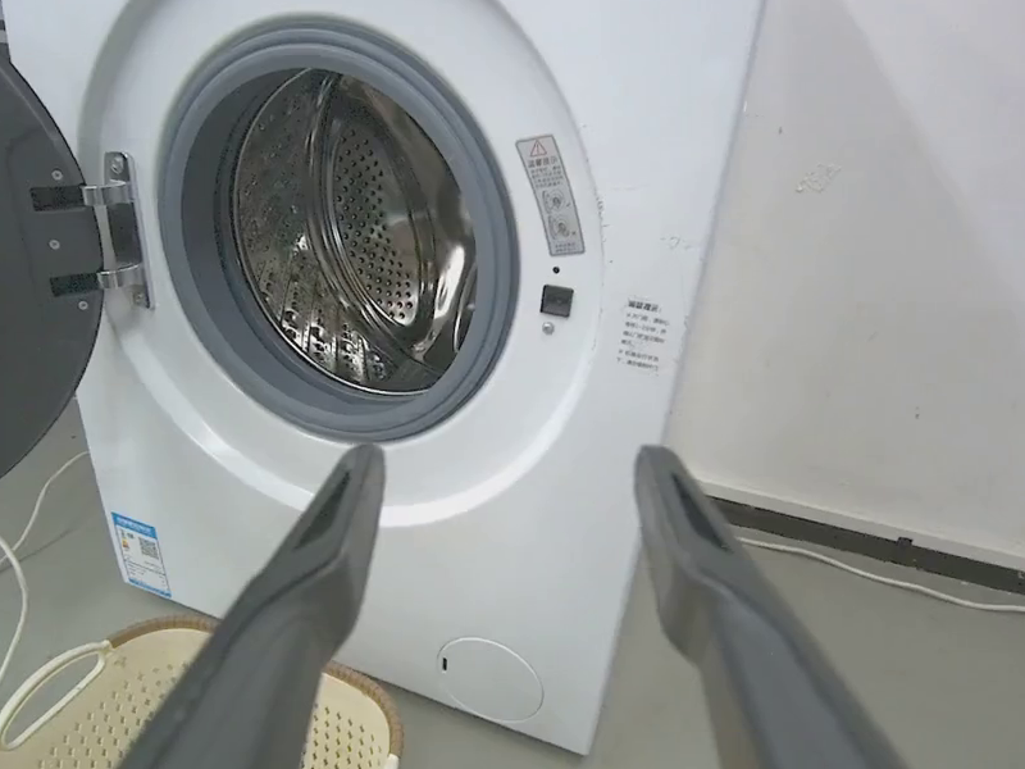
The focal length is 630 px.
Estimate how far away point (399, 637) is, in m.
0.650
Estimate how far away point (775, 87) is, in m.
0.791
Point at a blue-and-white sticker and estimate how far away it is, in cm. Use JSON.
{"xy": [141, 551], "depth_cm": 74.9}
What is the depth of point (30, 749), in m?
0.490
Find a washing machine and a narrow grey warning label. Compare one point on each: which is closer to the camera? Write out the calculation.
Washing machine: pixel (574, 74), depth ≈ 38.3 cm
Narrow grey warning label: pixel (552, 194), depth ≈ 43.4 cm
Compare the depths: 38.3 < 43.4
Closer to the camera: washing machine
